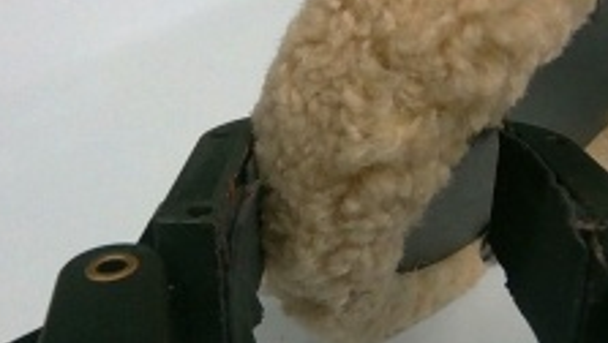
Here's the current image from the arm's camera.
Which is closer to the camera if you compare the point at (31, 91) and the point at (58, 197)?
point at (58, 197)
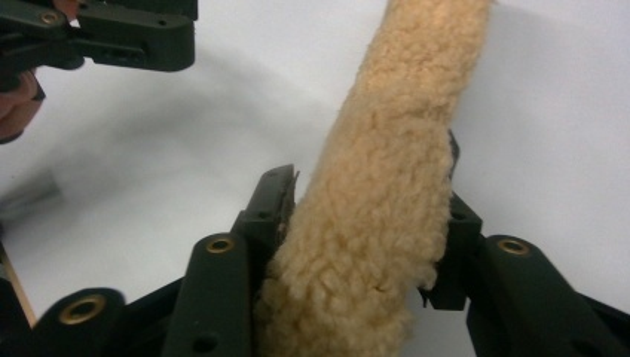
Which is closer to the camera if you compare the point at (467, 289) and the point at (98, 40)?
point at (467, 289)
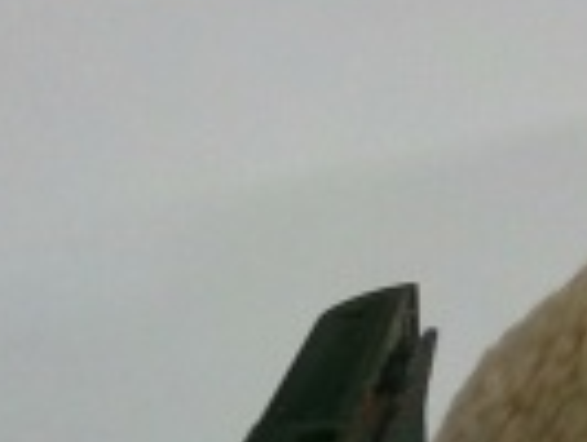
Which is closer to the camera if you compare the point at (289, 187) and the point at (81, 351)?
point at (81, 351)
